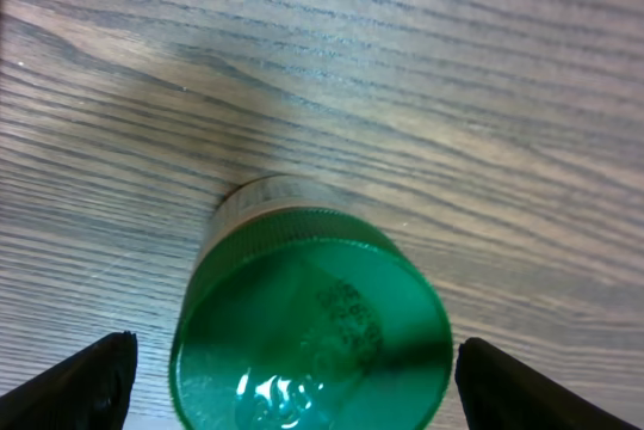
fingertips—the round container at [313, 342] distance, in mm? 20
